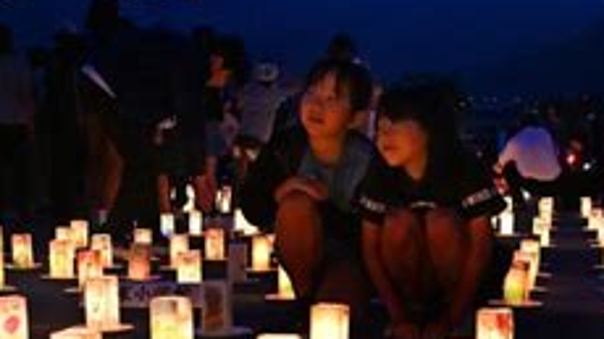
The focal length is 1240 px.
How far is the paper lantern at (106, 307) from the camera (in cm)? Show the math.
Edge pixels: (99, 275), (105, 332)
Real size ≈ 25.9 cm
Size in pixels = √((105 − 99)² + (332 − 275)²) = 57 px
Distance = focal length × real size / size in pixels = 1240 × 25.9 / 57 = 563.4 cm
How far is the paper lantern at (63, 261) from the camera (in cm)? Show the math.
Edge pixels: (61, 239), (60, 279)
Real size ≈ 25.2 cm
Size in pixels = √((61 − 60)² + (279 − 239)²) = 40 px
Distance = focal length × real size / size in pixels = 1240 × 25.2 / 40 = 781.2 cm
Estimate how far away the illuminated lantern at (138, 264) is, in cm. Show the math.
Edge pixels: (138, 242), (138, 281)
Real size ≈ 21.4 cm
Size in pixels = 281 − 242 = 39 px
Distance = focal length × real size / size in pixels = 1240 × 21.4 / 39 = 680.4 cm
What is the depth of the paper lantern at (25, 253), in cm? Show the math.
Edge pixels: (19, 232), (24, 270)
Real size ≈ 25.5 cm
Size in pixels = √((24 − 19)² + (270 − 232)²) = 38 px
Distance = focal length × real size / size in pixels = 1240 × 25.5 / 38 = 832.1 cm
